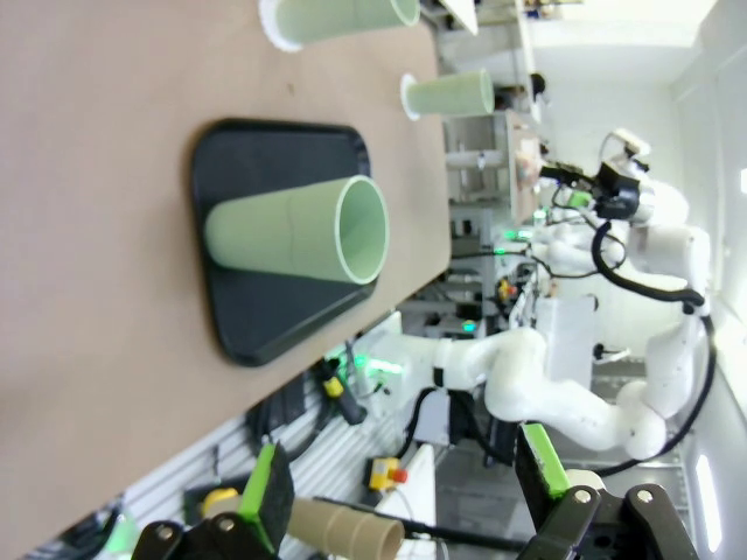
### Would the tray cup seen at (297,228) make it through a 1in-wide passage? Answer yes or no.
No.

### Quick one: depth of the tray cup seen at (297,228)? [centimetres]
32.0cm.

